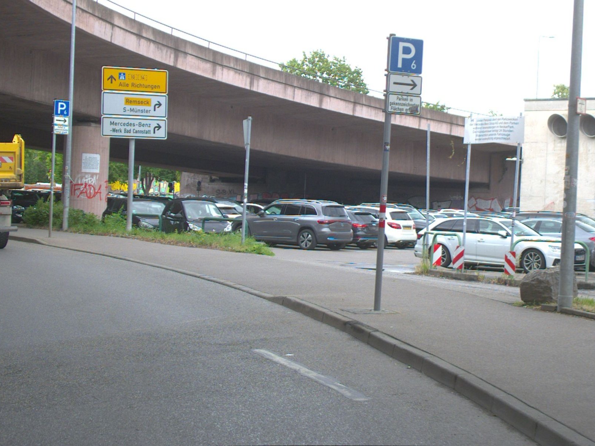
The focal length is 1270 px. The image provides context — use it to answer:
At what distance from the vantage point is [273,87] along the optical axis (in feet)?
195

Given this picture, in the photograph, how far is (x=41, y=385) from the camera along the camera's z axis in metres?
10.5

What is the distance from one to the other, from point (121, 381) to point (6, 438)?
240 centimetres

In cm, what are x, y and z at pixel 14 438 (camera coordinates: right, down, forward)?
(-181, 137, 820)

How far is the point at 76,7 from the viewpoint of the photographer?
44717 mm

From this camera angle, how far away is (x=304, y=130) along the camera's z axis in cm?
6852

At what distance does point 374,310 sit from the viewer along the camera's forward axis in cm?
1553

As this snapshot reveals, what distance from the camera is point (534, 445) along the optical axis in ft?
25.9

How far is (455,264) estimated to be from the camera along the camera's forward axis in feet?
112

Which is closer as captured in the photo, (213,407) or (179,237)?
(213,407)

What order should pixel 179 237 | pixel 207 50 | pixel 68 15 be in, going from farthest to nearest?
pixel 207 50 → pixel 68 15 → pixel 179 237

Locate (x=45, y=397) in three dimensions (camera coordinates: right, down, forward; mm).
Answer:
(-1919, 1323, 9752)

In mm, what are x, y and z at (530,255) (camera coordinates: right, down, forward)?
(4935, 690, 26881)

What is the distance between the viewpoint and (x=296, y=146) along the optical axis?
68.0 metres

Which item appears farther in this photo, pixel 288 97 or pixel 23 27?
pixel 288 97

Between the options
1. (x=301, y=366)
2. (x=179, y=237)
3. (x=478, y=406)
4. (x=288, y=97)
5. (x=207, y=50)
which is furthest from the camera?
(x=288, y=97)

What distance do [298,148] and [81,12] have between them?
24439 mm

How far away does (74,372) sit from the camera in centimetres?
1114

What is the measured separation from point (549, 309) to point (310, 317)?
312cm

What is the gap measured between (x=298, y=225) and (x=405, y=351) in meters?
31.8

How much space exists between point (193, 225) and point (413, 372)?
26.4 metres

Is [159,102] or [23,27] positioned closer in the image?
[159,102]

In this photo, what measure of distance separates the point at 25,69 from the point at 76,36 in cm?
306
